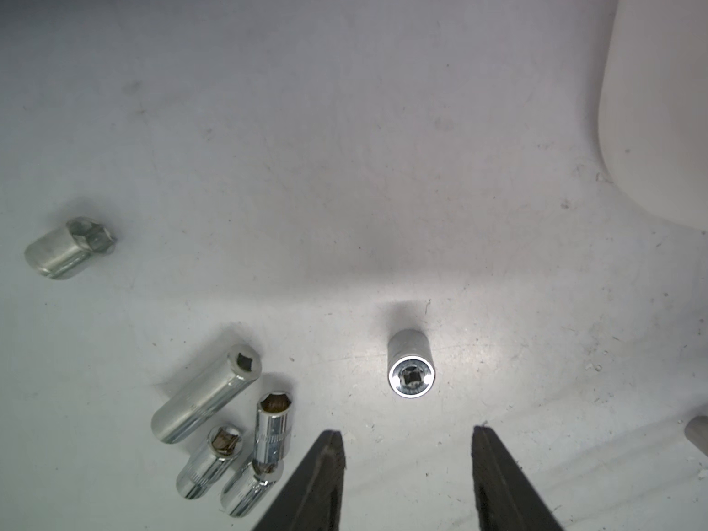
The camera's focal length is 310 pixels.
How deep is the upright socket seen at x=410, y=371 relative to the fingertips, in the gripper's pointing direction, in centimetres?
3.2 cm
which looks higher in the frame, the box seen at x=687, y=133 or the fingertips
the box seen at x=687, y=133
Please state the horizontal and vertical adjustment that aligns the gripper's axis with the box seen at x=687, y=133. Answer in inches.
2.8 in right, 3.2 in up
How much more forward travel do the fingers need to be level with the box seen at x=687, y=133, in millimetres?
19 mm
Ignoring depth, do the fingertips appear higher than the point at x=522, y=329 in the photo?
no
